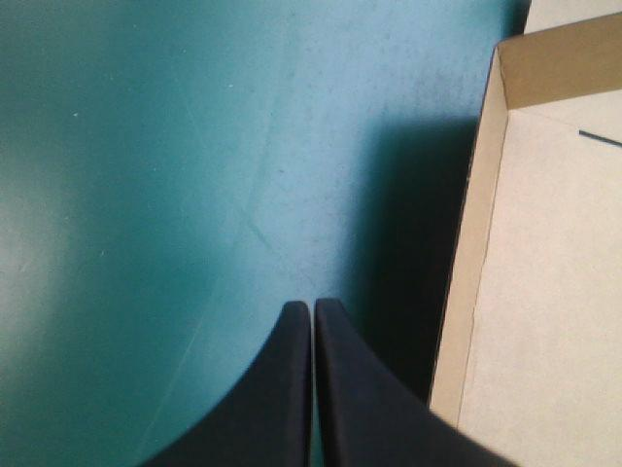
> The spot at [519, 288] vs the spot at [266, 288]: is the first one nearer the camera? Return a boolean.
false
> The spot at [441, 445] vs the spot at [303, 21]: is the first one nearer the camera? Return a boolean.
true
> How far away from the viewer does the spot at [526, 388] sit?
about 0.325 m
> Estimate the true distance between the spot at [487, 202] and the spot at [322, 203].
about 0.107 m
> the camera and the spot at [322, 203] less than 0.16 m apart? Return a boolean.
false
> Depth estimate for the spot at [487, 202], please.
about 0.307 m
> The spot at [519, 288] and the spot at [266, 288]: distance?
about 0.175 m
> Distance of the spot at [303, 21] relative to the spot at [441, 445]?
about 0.278 m
